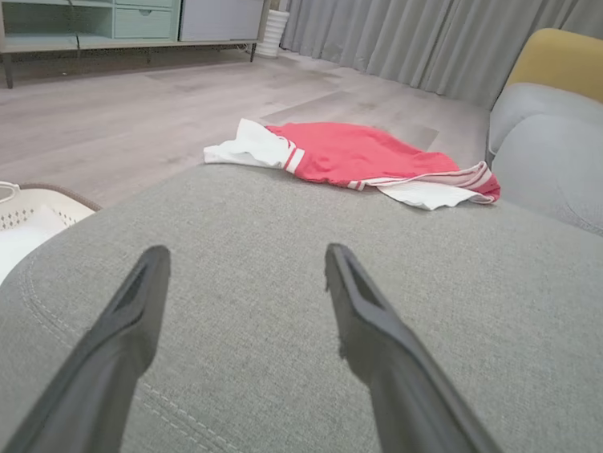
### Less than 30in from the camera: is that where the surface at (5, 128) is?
Nope.

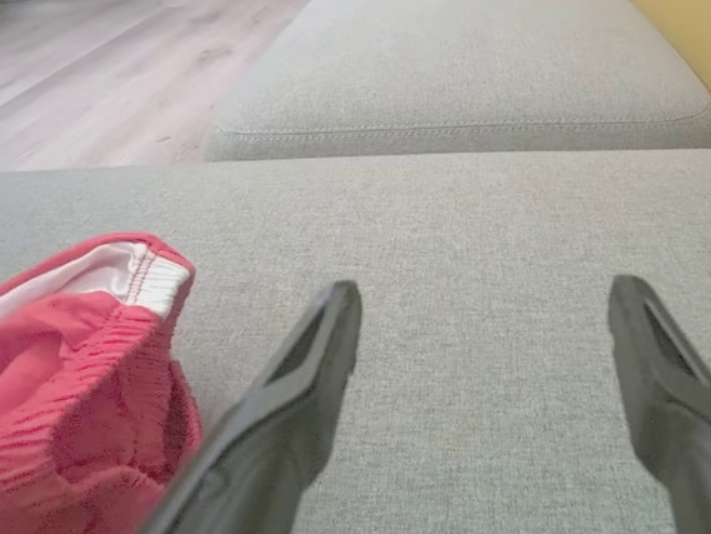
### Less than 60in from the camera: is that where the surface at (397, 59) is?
Yep.

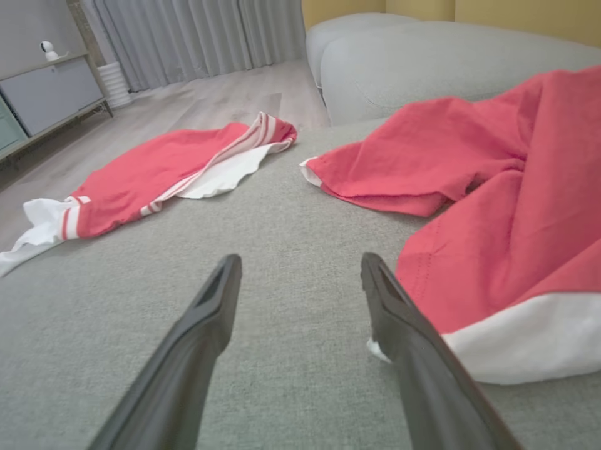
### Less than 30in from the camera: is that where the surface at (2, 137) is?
Nope.

